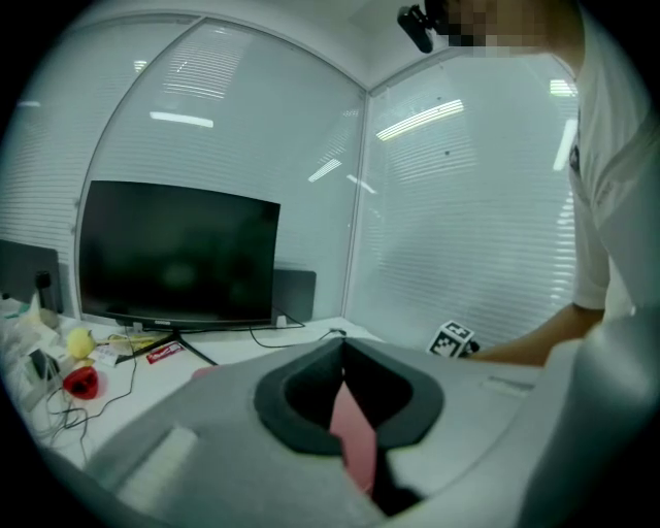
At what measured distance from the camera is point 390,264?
2.273 feet

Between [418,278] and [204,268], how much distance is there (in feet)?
2.38

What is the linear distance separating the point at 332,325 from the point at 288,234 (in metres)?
0.48

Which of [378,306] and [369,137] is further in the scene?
[369,137]

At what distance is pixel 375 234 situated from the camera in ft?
2.51

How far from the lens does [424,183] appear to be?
1.888 feet

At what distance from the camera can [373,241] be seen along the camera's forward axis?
0.77 m

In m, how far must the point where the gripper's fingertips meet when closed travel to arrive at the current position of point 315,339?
0.54

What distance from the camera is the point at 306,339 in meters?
0.58

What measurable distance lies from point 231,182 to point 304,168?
13.05 inches

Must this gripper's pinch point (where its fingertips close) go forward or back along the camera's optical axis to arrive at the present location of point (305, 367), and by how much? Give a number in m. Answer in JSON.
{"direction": "back", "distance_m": 0.044}

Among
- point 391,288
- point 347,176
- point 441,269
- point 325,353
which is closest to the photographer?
point 325,353

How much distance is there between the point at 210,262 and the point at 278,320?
36.9cm

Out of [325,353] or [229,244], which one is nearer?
[325,353]

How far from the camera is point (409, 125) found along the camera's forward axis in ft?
2.00

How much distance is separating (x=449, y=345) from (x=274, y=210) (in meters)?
0.56

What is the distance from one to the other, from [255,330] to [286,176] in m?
0.67

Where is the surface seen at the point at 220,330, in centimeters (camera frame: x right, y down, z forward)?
(-44.9, 26.1, 49.2)

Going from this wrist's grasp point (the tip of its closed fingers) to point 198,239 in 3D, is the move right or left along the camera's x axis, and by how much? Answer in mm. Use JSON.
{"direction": "left", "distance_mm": 373}

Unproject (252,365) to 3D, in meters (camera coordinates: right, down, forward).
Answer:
(-0.041, 0.050, 0.062)

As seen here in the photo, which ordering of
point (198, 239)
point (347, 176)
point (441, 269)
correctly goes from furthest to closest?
1. point (347, 176)
2. point (441, 269)
3. point (198, 239)

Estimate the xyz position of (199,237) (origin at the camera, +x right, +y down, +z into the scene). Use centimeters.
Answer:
(-36.3, -6.7, 33.3)

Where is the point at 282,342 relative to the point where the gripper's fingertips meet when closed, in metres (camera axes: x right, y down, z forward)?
(-0.209, 0.243, 0.412)

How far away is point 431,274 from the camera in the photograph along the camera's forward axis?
546 millimetres

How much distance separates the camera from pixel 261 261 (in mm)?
434

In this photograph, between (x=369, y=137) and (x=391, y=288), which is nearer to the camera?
(x=391, y=288)

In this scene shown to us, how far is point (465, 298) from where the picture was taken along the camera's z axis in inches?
17.41
